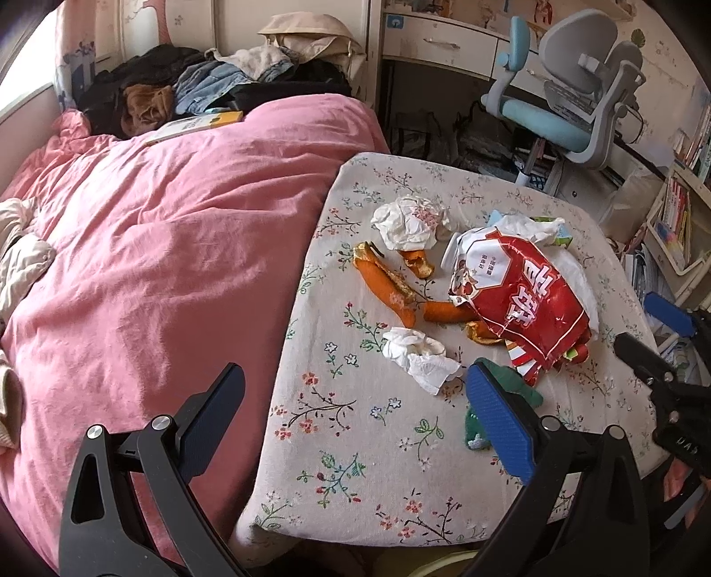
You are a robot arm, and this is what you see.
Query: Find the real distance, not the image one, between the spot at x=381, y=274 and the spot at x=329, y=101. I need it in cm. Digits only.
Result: 47.7
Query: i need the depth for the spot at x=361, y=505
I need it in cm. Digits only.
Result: 12.9
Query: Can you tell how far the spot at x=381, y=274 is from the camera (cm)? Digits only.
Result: 22.6
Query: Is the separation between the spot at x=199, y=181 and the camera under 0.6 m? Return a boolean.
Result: true
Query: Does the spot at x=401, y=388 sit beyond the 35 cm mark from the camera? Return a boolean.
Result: false
